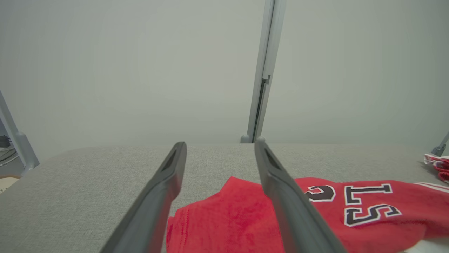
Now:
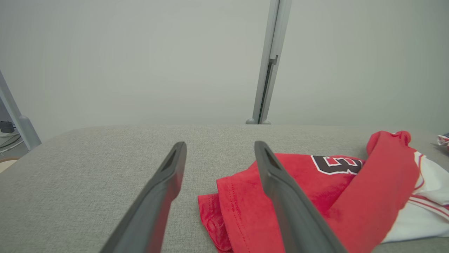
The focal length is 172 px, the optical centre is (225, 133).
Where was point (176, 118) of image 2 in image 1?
[172, 134]
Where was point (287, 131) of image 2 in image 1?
[278, 151]
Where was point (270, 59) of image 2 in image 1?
[263, 79]
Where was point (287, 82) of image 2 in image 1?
[280, 100]
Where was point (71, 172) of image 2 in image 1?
[67, 198]
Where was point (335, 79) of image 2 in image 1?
[325, 97]
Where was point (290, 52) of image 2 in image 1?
[282, 72]
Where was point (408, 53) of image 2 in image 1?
[395, 71]
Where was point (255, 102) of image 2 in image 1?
[249, 118]
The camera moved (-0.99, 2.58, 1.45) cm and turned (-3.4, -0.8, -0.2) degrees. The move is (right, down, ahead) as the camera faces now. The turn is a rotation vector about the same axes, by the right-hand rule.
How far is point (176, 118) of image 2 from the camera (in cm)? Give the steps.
Match in image 1: (172, 134)
Lens distortion: small
With the camera's turn undone = (172, 134) rotated by (3.4, 0.8, 0.2) degrees = (175, 124)
Disparity in y = 124 − 118 = 6 px, too small to triangulate
Estimated depth ≈ 74.0 cm
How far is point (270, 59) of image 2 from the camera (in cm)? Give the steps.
Match in image 1: (263, 79)
Lens distortion: small
With the camera's turn undone = (263, 79) rotated by (3.4, 0.8, 0.2) degrees = (267, 68)
Disparity in y = 68 − 59 = 9 px, too small to triangulate
Estimated depth ≈ 65.2 cm
